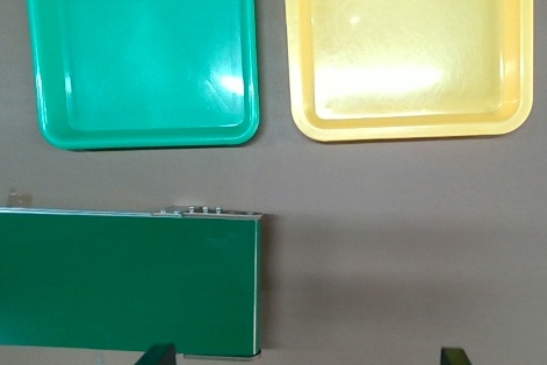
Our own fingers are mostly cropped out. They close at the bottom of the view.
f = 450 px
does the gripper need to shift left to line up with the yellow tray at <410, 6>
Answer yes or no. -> No.
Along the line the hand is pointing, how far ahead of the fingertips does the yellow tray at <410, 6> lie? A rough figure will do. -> 0.37 metres.
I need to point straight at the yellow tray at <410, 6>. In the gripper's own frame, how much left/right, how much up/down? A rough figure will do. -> Right: 0.09 metres, up: 0.23 metres.
